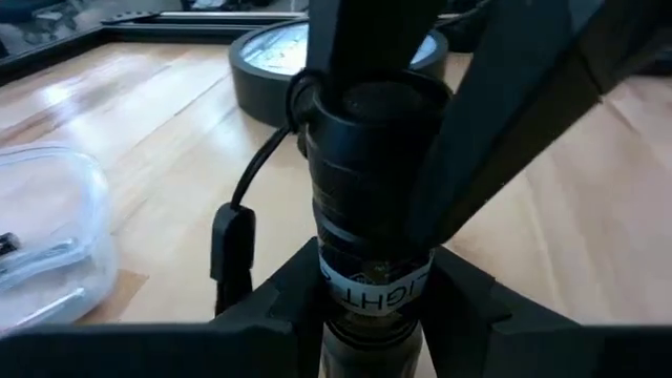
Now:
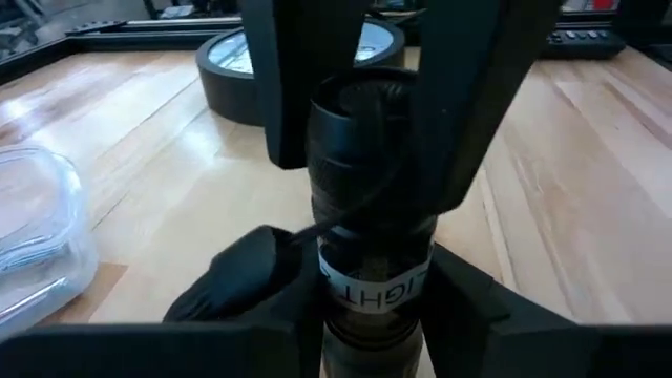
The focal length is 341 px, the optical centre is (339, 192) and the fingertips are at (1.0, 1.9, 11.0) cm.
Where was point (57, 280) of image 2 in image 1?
[75, 290]
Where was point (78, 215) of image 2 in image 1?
[100, 218]
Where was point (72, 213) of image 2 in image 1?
[95, 215]
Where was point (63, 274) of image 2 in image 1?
[81, 284]
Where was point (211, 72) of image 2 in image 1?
[241, 70]
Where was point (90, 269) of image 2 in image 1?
[109, 278]
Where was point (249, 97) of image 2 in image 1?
[279, 97]
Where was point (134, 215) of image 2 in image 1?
[158, 220]
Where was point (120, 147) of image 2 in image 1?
[146, 143]
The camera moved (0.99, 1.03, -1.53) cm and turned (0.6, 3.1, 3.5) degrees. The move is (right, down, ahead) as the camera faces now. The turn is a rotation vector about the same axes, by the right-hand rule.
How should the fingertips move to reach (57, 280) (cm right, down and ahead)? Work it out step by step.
Same point in image 1: (75, 290)
Lens distortion: small
With the camera's turn undone = (75, 290) rotated by (-0.6, -3.1, -3.5) degrees = (50, 316)
Shift in y = 316 - 280 = 36 px
Pixels from centre = 316 - 192 = 124 px
Depth = (focal length · move down - pixels from centre · move ahead) / shift = (341 · 1.03 - 124 · (-1.53)) / 36 = (351.23 - (-189.72)) / 36 = 540.95 / 36 = 15.0 cm
Right of the camera ≈ -12.6 cm
Down from the camera ≈ 4.0 cm
Offset = (right, down, depth) - fingertips = (-12.6, 4.0, 15.0) - (1.0, 1.9, 11.0) = (-13.6, 2.1, 4.0) cm
Would closing now pinch that exact spot? no
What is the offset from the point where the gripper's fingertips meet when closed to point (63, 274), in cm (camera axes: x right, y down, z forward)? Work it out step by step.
Same point in image 1: (81, 284)
Lens distortion: small
With the camera's turn undone = (81, 284) rotated by (-0.6, -3.1, -3.5) degrees = (56, 309)
Shift in y = 309 - 274 = 35 px
Pixels from centre = 309 - 192 = 117 px
Depth = (focal length · move down - pixels from centre · move ahead) / shift = (341 · 1.03 - 117 · (-1.53)) / 35 = (351.23 - (-179.01)) / 35 = 530.24 / 35 = 15.1 cm
Right of the camera ≈ -12.4 cm
Down from the camera ≈ 3.7 cm
Offset = (right, down, depth) - fingertips = (-12.4, 3.7, 15.1) - (1.0, 1.9, 11.0) = (-13.4, 1.8, 4.1) cm
Would closing now pinch that exact spot? no
